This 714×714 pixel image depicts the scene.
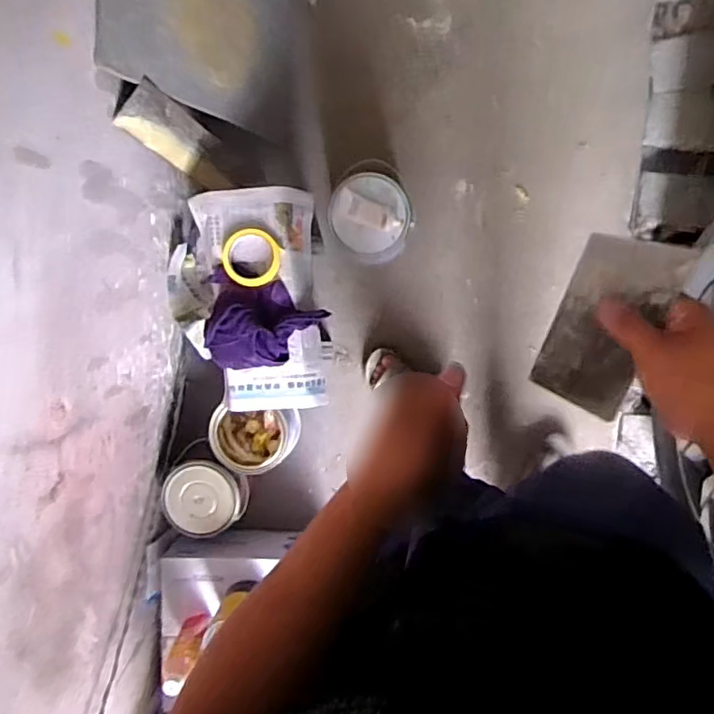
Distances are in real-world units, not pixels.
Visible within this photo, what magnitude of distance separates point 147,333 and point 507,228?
2.482 feet

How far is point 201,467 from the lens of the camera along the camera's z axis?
1.204 metres

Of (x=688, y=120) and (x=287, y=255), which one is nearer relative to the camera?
(x=287, y=255)

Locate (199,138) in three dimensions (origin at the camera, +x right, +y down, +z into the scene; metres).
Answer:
(-0.282, -0.392, 1.087)

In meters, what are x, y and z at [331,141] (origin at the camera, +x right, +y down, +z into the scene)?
(-0.053, -0.451, 1.269)

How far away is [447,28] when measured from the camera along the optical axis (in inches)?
48.27

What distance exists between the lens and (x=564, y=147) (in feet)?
4.128

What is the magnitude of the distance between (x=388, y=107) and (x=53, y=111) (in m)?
0.677

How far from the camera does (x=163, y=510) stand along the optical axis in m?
1.191

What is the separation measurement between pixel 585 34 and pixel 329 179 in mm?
590

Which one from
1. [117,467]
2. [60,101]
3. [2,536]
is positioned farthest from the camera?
[117,467]

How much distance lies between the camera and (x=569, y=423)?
51.18 inches

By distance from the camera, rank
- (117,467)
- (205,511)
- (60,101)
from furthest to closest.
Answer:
(205,511), (117,467), (60,101)

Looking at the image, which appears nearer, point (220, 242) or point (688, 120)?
point (220, 242)

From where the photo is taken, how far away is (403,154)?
50.25 inches

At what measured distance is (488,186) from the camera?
127.8 cm

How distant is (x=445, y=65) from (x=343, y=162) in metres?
0.283

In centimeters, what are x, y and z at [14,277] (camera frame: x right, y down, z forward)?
(-41.0, -9.5, 72.3)

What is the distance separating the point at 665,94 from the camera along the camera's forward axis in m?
1.254

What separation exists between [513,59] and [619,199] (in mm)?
360

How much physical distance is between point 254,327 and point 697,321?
2.413 feet

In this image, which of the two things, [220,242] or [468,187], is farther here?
[468,187]

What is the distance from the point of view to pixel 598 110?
4.081ft
